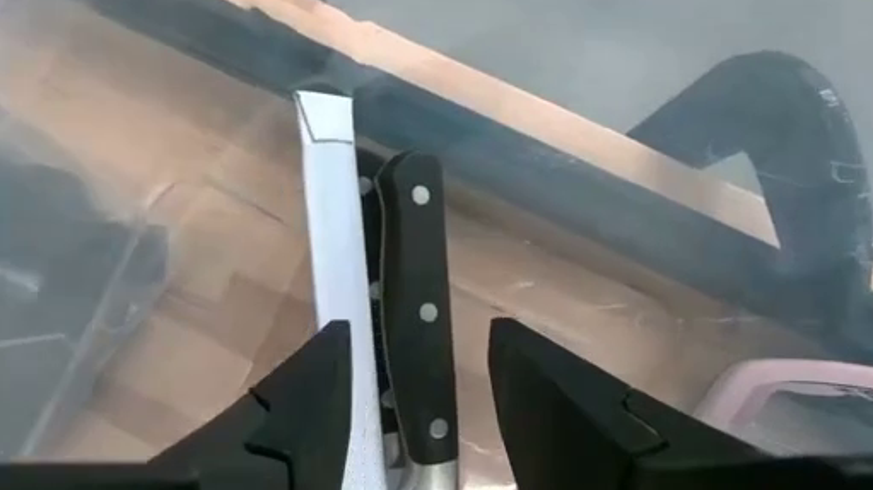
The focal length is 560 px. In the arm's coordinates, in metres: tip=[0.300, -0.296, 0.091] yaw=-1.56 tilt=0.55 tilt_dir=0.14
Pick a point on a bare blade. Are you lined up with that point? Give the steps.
Bare blade: at (328, 262)
Spot straight below the gripper: (425, 341)
Error right in the picture ≈ -0.026 m
Error up in the picture ≈ 0.021 m
Picture right, in the arm's axes = (cos(yaw), sin(yaw)) = (cos(-1.56), sin(-1.56)) = (0.011, -1.000)
Picture up, in the arm's axes = (-sin(yaw), cos(yaw)) = (1.000, 0.011)
Move = error right × picture right + error up × picture up = -0.026 × (0.011, -1.000) + 0.021 × (1.000, 0.011) = (0.021, 0.026) m
New position = tip + move = (0.300, -0.296) + (0.021, 0.026) = (0.321, -0.270) m
Length of the move = √(0.021² + 0.026²) = 0.033 m
Lined up (within 0.02 m)? 0.033 ≥ 0.02, so no
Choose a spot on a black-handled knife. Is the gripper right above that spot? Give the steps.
Black-handled knife: at (415, 306)
Spot straight below the gripper: (425, 341)
Error right in the picture ≈ -0.003 m
Error up in the picture ≈ 0.011 m
Picture right, in the arm's axes = (cos(yaw), sin(yaw)) = (cos(-1.56), sin(-1.56)) = (0.011, -1.000)
Picture up, in the arm's axes = (-sin(yaw), cos(yaw)) = (1.000, 0.011)
Move = error right × picture right + error up × picture up = -0.003 × (0.011, -1.000) + 0.011 × (1.000, 0.011) = (0.011, 0.003) m
New position = tip + move = (0.300, -0.296) + (0.011, 0.003) = (0.311, -0.293) m
Length of the move = √(0.011² + 0.003²) = 0.011 m
Lined up (within 0.02 m)? 0.011 < 0.02, so yes
